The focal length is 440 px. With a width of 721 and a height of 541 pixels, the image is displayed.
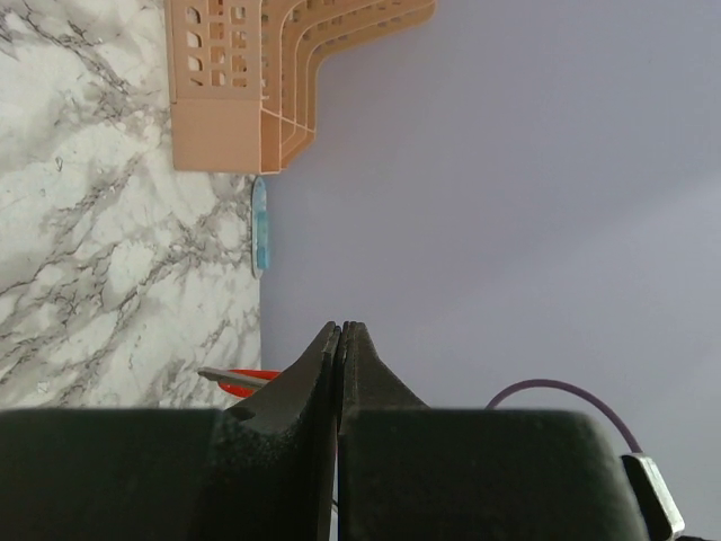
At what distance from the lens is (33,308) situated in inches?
10.61

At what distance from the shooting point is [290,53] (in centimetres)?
55.4

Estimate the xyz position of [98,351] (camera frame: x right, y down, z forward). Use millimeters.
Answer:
(-203, 57, 334)

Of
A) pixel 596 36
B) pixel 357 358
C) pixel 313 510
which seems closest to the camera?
pixel 313 510

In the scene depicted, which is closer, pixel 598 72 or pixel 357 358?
pixel 357 358

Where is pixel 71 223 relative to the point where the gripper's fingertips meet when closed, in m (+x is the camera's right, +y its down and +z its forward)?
(-0.193, -0.054, 0.149)

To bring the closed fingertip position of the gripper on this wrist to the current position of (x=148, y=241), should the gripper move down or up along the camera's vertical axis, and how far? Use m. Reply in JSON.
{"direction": "up", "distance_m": 0.050}

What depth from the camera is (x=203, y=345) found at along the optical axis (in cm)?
53.9

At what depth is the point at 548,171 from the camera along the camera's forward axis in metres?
0.72

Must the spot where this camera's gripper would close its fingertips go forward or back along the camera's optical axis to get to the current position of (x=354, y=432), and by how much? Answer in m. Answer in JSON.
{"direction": "back", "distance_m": 0.116}

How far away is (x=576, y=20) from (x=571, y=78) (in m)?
0.08

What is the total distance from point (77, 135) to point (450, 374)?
671mm

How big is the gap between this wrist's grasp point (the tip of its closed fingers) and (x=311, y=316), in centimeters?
67.1

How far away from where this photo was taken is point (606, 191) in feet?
2.34

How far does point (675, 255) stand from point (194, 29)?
0.77 m

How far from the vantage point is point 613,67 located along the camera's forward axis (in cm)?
68.0

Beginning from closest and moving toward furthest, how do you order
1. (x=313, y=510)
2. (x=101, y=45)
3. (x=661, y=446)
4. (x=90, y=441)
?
(x=90, y=441)
(x=313, y=510)
(x=101, y=45)
(x=661, y=446)

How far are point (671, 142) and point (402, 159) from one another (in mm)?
425

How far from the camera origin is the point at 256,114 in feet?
1.37

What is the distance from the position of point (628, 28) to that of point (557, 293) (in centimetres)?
42.3

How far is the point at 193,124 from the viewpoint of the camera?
1.396 feet

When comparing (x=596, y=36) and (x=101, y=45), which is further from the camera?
(x=596, y=36)

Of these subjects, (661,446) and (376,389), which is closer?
(376,389)

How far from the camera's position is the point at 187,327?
488 mm

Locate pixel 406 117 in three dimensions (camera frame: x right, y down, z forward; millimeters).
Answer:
(69, -262, 729)

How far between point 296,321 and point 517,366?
0.41 meters

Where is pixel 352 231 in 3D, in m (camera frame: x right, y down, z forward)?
(-0.022, -0.079, 0.775)
